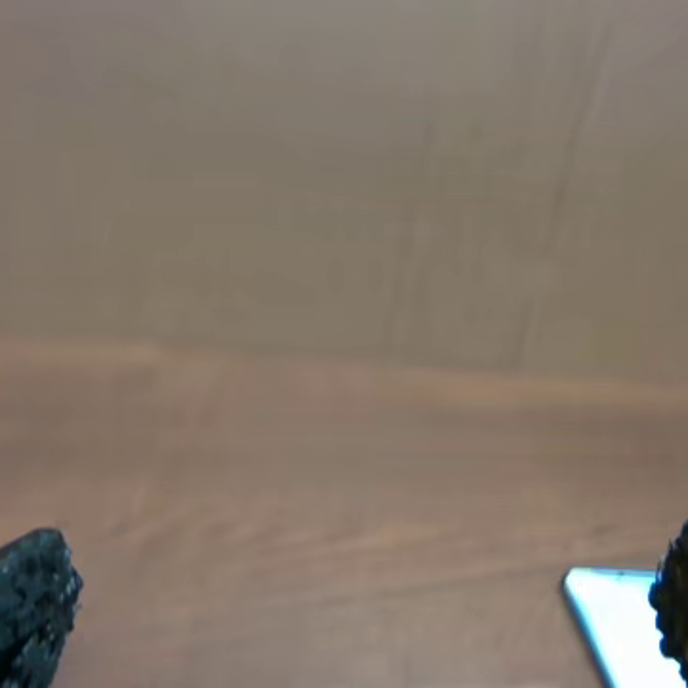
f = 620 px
What is the phone at (602,591)'s position relative to the fingertips, in the tool frame? Round it.
Answer:
0.14 metres right, 0.23 metres down and 0.20 metres forward, relative to the hand.
